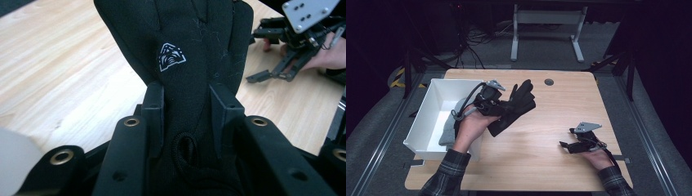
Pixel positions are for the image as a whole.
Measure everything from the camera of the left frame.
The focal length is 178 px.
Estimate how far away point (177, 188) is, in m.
0.09
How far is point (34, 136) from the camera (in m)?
0.26
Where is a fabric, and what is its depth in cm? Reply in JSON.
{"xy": [185, 110], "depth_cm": 9.7}
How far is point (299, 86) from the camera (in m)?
0.36
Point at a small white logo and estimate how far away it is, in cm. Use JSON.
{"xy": [171, 57], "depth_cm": 10.4}
